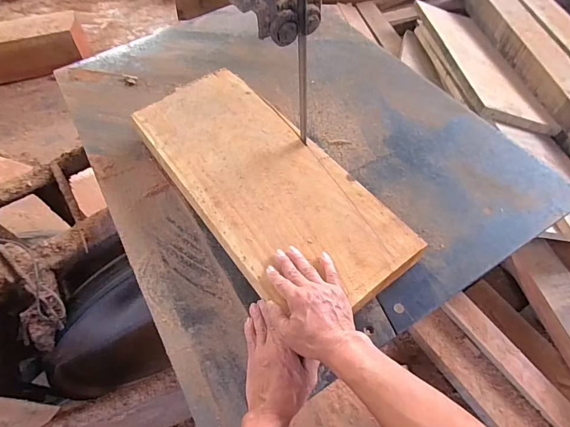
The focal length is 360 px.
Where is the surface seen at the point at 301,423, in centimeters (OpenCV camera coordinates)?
(5.4, 68.3, 119.6)

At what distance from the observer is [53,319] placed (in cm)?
66.3

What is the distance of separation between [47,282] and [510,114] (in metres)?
1.626

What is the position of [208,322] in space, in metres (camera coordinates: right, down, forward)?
(-0.121, 0.171, 0.575)

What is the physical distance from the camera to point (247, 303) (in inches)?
22.87

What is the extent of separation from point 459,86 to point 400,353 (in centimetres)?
113.6

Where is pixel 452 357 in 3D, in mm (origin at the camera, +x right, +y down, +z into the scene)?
(548, 470, 1206)

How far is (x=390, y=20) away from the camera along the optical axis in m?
2.148

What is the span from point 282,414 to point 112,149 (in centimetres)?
63.1

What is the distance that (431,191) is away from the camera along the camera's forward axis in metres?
0.673

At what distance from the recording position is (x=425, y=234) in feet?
2.070

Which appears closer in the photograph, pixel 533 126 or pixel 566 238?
pixel 566 238

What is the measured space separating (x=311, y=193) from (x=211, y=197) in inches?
6.81

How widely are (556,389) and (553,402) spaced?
0.038 meters

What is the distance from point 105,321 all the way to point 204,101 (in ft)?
1.676

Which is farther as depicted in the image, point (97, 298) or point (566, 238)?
point (566, 238)

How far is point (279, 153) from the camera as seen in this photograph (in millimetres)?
668

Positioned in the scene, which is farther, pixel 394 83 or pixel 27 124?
pixel 27 124

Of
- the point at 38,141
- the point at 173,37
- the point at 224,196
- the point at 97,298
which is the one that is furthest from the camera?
the point at 38,141

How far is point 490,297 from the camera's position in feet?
4.303

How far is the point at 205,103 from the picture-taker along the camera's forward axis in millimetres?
752

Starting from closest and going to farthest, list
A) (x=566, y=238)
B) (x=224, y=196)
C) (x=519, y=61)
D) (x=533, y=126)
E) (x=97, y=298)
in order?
1. (x=224, y=196)
2. (x=97, y=298)
3. (x=566, y=238)
4. (x=533, y=126)
5. (x=519, y=61)

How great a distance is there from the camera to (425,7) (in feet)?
6.304
